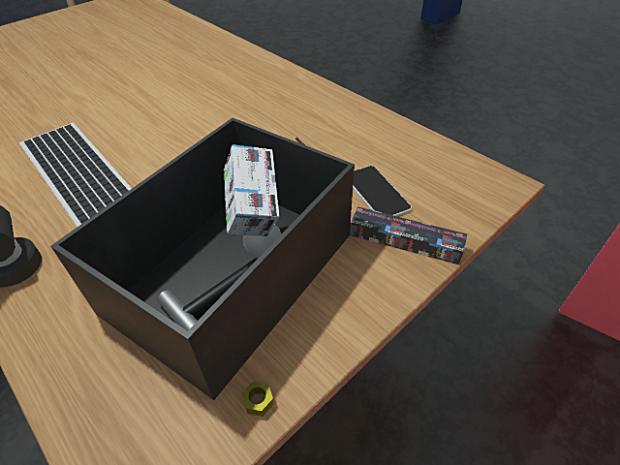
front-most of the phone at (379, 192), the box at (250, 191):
the box
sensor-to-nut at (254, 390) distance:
621 mm
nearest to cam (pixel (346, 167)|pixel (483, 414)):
pixel (346, 167)
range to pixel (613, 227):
1763 mm
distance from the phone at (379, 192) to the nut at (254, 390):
476 mm
